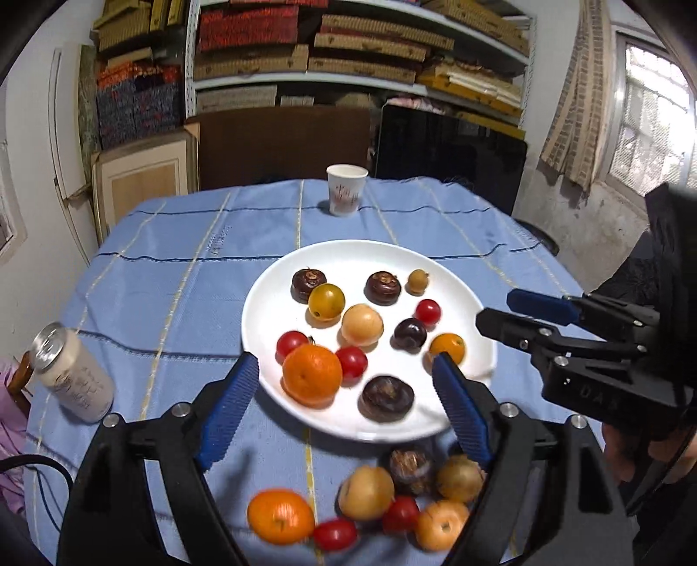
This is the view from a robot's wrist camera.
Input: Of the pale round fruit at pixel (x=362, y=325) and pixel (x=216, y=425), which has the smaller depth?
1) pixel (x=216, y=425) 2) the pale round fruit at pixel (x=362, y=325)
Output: 1
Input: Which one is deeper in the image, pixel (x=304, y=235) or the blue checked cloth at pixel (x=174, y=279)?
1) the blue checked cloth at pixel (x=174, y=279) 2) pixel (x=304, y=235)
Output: 2
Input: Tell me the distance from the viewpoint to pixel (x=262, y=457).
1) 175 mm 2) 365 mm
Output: 1
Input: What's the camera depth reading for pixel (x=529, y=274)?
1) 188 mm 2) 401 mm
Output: 2
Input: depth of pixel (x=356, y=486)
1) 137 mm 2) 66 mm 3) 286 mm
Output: 1
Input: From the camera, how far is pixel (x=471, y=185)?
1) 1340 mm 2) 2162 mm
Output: 1
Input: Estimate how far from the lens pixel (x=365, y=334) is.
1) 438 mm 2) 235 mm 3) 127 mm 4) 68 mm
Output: 2
